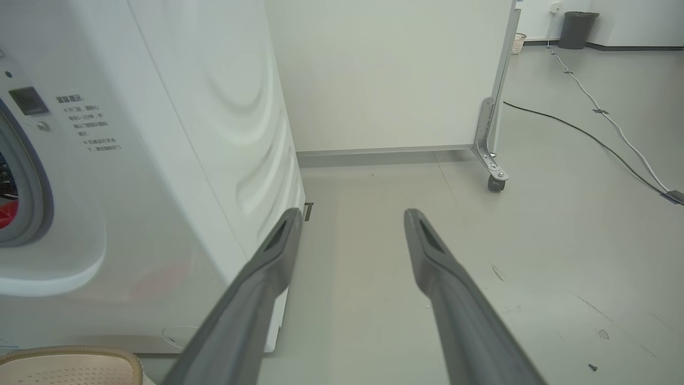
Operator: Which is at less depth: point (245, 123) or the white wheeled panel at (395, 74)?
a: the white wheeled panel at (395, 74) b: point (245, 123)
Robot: b
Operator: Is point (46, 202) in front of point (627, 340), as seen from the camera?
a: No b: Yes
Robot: b
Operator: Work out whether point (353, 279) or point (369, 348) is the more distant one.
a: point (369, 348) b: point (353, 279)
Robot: b
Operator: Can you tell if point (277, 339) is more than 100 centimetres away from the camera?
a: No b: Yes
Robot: a
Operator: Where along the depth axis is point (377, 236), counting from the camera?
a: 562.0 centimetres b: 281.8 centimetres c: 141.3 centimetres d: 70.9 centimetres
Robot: d
